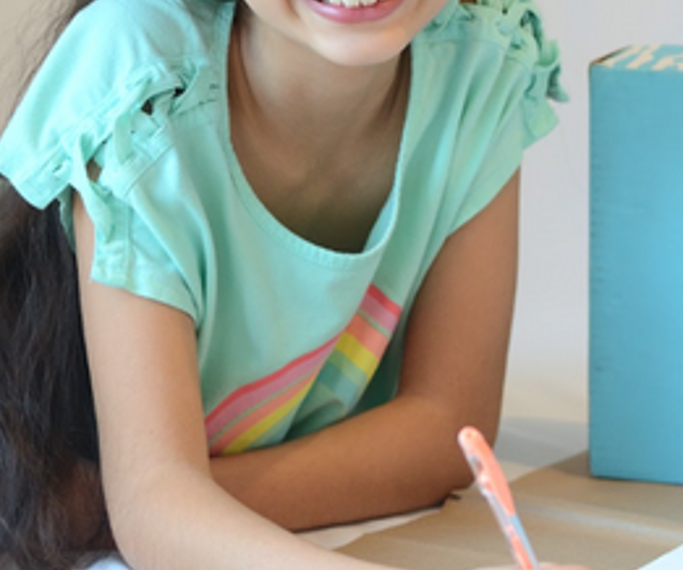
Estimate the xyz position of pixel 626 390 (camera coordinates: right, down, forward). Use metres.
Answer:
(0.21, 0.08, 1.40)

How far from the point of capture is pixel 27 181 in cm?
120

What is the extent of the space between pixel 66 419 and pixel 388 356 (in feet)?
0.86

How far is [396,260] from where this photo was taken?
4.42 feet

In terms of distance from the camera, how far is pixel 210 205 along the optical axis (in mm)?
1233

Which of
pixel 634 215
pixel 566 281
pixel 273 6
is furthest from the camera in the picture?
pixel 566 281

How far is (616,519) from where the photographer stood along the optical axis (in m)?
1.29

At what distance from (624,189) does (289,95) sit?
264 millimetres

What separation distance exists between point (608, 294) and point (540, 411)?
289 mm

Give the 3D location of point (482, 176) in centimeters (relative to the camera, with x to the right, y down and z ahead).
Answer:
(10, -8, 135)

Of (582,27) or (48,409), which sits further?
(582,27)

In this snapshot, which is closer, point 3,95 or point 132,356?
point 132,356

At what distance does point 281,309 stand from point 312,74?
16 cm

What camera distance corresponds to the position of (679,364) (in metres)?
1.37

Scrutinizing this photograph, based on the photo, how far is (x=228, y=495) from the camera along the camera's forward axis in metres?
1.14

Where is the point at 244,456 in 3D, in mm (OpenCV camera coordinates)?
(-64, 113, 1267)

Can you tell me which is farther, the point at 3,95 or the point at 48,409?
the point at 3,95

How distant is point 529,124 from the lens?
1397mm

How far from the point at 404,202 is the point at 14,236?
0.27m

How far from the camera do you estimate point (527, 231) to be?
6.70 ft

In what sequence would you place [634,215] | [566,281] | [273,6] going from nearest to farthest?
[273,6] → [634,215] → [566,281]

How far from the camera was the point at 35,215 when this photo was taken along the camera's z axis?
4.25ft

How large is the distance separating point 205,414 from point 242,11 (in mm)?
271
